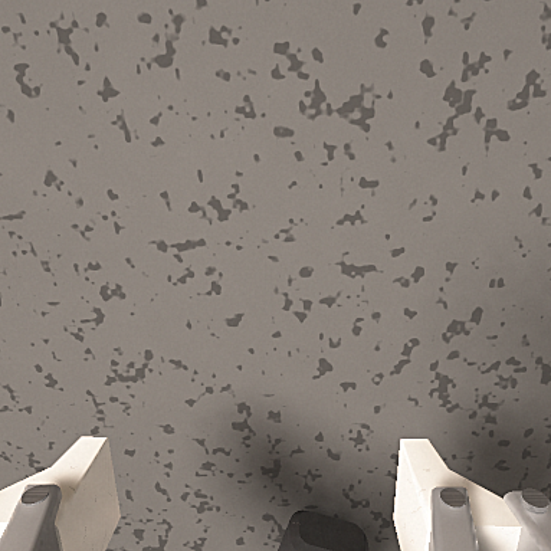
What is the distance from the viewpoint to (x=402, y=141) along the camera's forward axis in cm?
13.0

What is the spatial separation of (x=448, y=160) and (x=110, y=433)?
0.15 m

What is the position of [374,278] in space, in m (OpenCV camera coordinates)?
(0.032, 0.001, 0.144)

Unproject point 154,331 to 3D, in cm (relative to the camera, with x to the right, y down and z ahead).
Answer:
(-4.0, 1.9, 15.5)

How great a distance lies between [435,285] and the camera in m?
0.14

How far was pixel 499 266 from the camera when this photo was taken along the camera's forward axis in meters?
0.14

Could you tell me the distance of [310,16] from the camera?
122 mm

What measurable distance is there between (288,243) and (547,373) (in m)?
0.10

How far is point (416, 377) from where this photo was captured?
0.15m

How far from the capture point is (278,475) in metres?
0.17

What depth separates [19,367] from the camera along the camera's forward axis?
0.534ft

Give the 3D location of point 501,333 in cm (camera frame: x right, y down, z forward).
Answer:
(7.4, 1.9, 14.7)

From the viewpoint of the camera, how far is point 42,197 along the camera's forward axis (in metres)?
0.14

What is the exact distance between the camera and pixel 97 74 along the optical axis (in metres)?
0.13

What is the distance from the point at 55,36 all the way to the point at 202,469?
14.9cm
